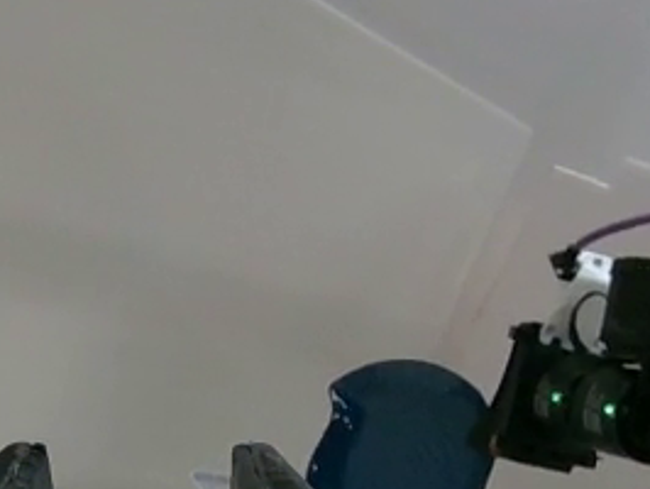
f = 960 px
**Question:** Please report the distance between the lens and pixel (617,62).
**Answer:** 119.4cm.

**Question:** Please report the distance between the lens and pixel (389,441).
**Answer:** 71.1cm.

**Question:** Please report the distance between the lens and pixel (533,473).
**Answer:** 108.2cm.

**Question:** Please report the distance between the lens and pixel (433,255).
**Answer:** 111.8cm.

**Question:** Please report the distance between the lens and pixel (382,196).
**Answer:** 104.1cm.

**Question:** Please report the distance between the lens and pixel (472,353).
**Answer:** 116.3cm.

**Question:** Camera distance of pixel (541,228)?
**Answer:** 114.4cm.

